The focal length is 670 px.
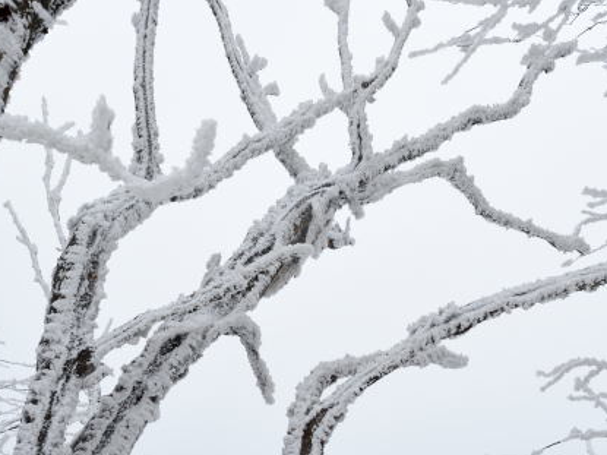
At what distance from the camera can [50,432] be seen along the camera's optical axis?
1224mm

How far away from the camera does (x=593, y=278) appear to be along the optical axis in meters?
1.49

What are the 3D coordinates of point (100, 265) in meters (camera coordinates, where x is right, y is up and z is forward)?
(-0.36, -0.06, 1.24)

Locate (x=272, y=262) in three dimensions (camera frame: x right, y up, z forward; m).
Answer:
(-0.06, -0.07, 1.41)

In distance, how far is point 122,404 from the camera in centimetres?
135

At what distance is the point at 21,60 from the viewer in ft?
3.59

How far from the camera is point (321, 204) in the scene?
4.97 ft

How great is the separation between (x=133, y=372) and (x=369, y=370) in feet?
1.82

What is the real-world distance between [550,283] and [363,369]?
49 centimetres

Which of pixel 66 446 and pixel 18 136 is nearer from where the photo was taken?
pixel 18 136

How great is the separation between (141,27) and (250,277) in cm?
54

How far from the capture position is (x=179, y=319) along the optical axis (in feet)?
4.54

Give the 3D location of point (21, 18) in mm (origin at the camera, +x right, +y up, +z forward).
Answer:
(-443, 332, 1054)

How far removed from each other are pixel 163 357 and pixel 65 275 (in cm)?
27

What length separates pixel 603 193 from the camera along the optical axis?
2820mm

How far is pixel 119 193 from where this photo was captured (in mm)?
1218

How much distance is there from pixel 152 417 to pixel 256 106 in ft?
2.47

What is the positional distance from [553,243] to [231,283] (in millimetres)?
848

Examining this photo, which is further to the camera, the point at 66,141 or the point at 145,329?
the point at 145,329

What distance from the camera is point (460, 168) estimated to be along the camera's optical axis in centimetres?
166
